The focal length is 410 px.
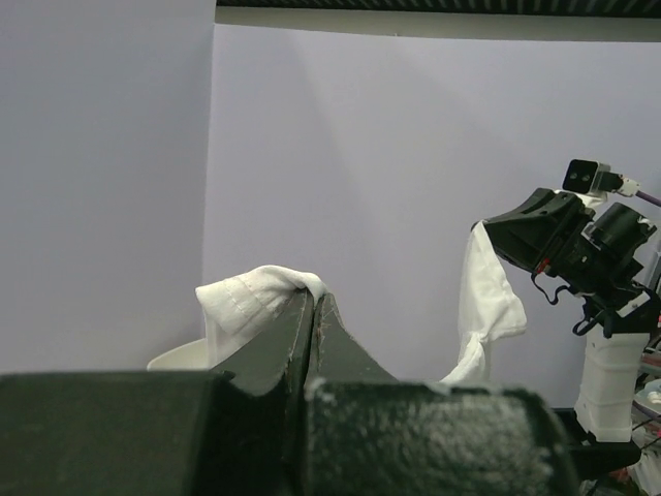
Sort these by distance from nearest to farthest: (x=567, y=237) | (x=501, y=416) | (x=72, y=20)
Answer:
(x=501, y=416) → (x=567, y=237) → (x=72, y=20)

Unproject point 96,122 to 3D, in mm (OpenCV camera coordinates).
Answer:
(-448, -252, 778)

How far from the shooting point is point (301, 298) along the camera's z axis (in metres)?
0.131

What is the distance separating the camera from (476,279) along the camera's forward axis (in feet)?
1.220

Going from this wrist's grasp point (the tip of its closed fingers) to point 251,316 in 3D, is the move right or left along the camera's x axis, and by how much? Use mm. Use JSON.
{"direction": "left", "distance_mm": 22}

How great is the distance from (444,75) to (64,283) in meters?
0.872

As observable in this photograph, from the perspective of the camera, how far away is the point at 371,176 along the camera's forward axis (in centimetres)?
92.2

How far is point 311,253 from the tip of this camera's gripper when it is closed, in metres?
0.884

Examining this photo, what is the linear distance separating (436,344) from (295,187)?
0.504m

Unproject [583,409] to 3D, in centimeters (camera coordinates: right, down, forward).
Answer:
(39.1, 24.1, 61.6)

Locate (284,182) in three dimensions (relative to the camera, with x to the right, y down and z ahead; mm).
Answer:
(-109, -176, 1017)

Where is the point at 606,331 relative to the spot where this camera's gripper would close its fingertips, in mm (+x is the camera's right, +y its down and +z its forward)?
(368, 85, 374)

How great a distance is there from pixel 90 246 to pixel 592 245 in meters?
0.890

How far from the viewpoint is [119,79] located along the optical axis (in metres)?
0.797

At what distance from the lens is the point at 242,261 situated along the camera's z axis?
44.55 inches

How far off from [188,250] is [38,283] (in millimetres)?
403

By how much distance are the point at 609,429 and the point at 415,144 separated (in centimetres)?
60.6

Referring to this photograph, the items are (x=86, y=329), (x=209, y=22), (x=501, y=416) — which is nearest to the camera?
(x=501, y=416)

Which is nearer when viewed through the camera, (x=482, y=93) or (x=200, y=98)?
(x=482, y=93)

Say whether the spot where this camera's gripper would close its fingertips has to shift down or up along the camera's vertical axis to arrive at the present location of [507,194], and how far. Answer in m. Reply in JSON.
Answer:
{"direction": "up", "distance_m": 0.133}

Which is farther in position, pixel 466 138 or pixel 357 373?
pixel 466 138

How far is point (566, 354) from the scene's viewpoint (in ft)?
2.691

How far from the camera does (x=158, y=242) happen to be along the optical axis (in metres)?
1.014

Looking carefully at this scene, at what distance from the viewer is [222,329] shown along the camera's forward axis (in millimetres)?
146

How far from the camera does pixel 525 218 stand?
0.481 m

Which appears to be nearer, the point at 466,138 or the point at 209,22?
the point at 466,138

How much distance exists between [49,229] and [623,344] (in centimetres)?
95.1
